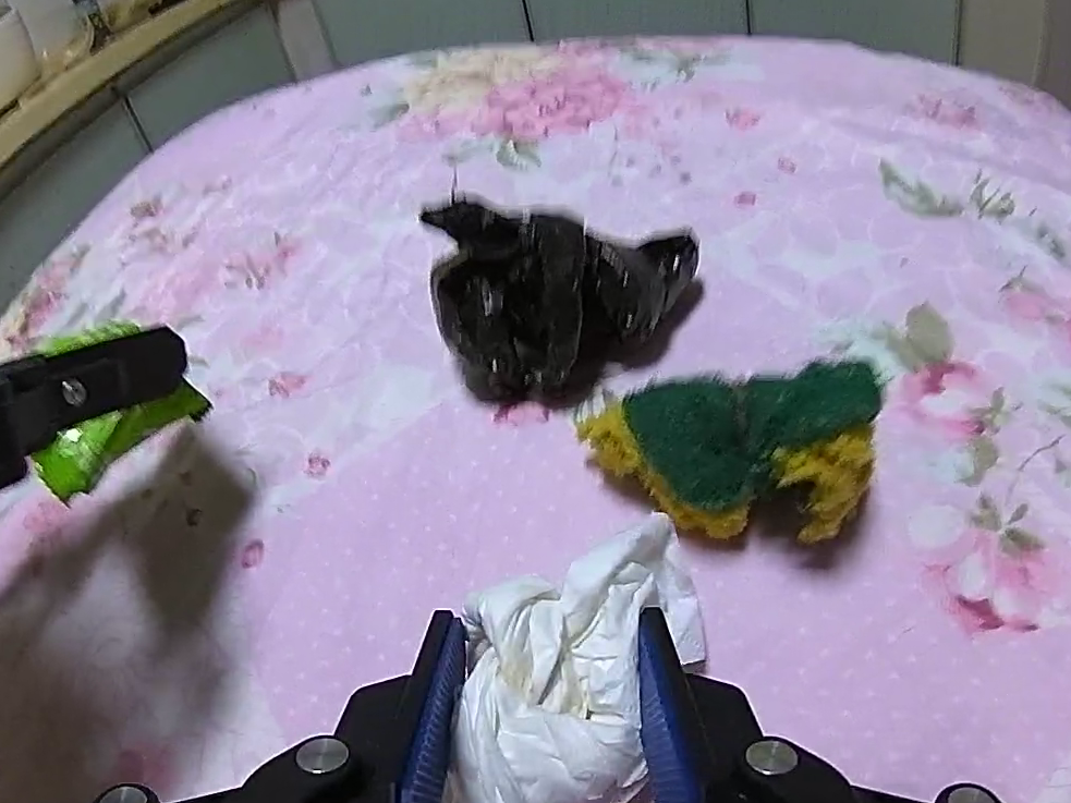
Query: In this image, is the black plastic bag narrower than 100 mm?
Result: Yes.
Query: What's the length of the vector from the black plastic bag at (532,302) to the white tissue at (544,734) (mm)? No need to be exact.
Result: My estimate is 110 mm.
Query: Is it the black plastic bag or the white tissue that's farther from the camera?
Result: The black plastic bag is more distant.
